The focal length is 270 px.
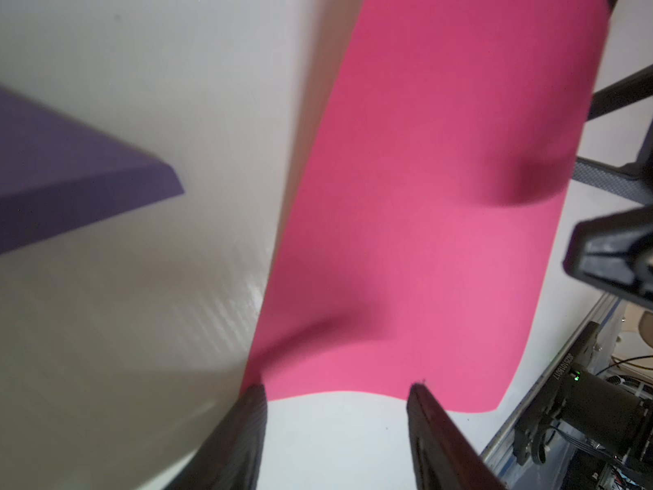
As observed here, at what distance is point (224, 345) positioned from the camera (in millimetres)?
88

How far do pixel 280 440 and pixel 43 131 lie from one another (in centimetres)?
11.6

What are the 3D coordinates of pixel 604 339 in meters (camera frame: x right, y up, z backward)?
(0.455, -0.144, -0.428)

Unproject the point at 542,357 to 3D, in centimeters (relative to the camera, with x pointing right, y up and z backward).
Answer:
(22.7, -11.1, -27.7)

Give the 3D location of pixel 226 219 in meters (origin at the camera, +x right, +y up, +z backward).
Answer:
(-0.028, 0.007, -0.078)

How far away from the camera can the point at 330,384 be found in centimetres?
11.7

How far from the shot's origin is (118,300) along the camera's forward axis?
70 mm

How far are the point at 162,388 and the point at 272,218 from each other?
0.185ft

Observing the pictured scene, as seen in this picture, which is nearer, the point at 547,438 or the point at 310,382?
the point at 310,382

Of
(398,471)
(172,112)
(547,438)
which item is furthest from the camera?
(547,438)

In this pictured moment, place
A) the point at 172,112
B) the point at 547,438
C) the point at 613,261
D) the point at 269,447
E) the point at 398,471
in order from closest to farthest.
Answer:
the point at 172,112 → the point at 613,261 → the point at 269,447 → the point at 398,471 → the point at 547,438

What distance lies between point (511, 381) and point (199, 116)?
29.9 centimetres

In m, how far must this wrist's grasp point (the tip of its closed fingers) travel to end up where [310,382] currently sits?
0.019

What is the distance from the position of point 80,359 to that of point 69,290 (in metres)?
0.017

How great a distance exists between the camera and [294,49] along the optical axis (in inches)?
2.80

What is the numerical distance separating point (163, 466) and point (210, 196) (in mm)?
81

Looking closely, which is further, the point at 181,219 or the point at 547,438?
the point at 547,438

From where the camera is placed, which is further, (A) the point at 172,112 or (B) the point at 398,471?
(B) the point at 398,471

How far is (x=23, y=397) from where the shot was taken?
0.065m

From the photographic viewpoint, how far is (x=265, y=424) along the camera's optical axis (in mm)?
98

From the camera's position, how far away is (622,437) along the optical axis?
0.862 ft

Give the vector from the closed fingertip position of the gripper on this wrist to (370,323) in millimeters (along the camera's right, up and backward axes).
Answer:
(15, 18, -22)

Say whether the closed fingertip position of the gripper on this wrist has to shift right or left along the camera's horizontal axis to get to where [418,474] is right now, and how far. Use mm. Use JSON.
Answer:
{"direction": "right", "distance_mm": 25}

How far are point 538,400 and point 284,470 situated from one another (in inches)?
12.20

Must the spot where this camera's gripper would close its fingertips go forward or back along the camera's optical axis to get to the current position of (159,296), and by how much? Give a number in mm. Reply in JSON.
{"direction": "back", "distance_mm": 21}

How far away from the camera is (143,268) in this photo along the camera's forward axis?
71mm

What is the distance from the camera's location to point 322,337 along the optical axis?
10.7 centimetres
